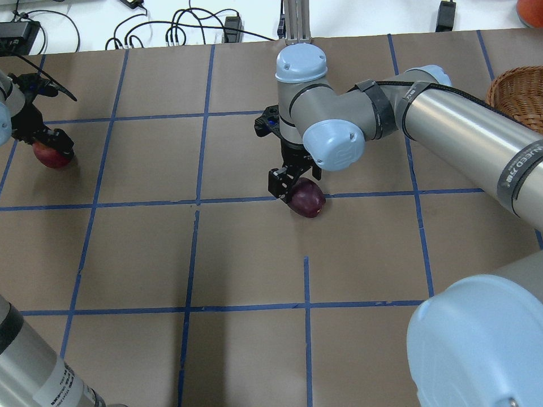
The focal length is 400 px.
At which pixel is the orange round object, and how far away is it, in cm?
(541, 13), 109.7 cm
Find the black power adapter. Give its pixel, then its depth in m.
(446, 13), 1.170 m
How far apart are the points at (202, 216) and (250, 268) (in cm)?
16.3
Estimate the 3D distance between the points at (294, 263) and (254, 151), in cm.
29.2
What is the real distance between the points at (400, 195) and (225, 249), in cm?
39.7
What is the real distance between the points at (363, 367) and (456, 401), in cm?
53.5
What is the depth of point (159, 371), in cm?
74.9
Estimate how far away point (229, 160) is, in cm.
94.0
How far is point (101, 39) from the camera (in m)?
1.23
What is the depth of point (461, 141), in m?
0.43
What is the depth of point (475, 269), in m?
0.80
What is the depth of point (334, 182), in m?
0.90
